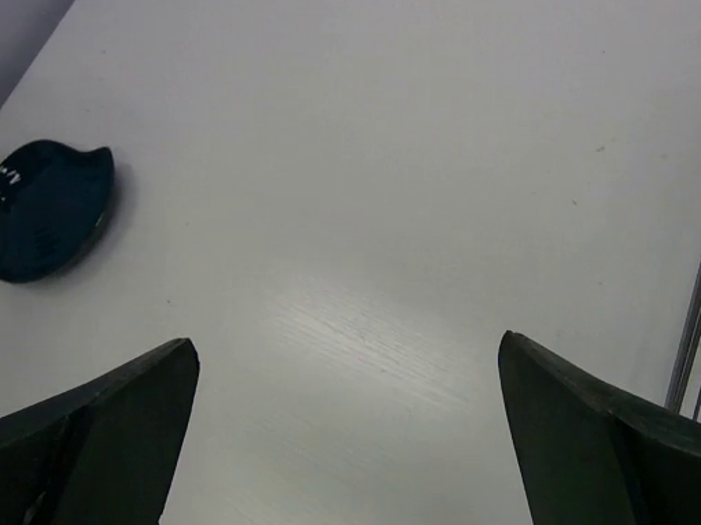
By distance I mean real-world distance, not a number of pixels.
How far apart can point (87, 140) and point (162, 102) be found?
0.09 meters

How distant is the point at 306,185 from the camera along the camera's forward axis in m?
0.49

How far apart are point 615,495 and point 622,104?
425 millimetres

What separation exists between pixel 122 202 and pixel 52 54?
0.26m

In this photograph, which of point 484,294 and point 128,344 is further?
point 128,344

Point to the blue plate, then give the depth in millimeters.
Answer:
(28, 206), 556 millimeters

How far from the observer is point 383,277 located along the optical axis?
1.433ft

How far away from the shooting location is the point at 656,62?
432 millimetres

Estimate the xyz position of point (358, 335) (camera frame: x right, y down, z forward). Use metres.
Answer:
(0.007, 0.057, 0.426)

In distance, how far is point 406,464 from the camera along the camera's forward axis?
1.253 feet

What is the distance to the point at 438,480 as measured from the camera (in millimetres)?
372

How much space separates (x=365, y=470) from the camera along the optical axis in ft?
1.27

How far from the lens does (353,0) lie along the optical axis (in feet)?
1.80

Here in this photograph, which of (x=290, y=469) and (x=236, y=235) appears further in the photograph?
(x=236, y=235)

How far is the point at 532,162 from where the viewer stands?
0.43 meters

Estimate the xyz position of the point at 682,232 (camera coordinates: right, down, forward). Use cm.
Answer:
(23.9, -2.2, 38.1)

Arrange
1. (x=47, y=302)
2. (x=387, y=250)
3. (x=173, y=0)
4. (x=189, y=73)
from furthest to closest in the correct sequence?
(x=173, y=0) > (x=189, y=73) > (x=47, y=302) > (x=387, y=250)

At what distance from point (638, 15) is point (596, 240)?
209 millimetres
